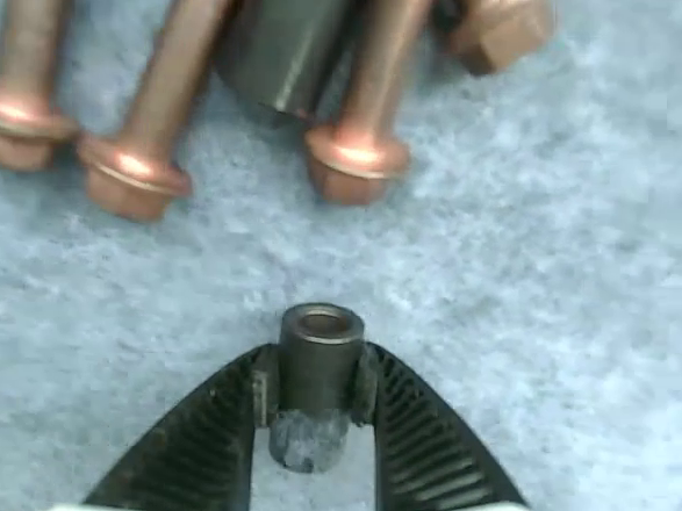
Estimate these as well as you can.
what depth is the surface at 399,503 at
Tell me briefly.
Approximately 8.0 centimetres.

How far back from the lens is the dark sleeve at 320,345? Tell me briefly.
About 10.6 centimetres from the camera.

The surface at 47,369 is it farther from camera than the surface at 518,145? Answer yes or no.
Yes

Depth to the surface at 423,155, please. Tell me briefly.
Roughly 10.4 centimetres.

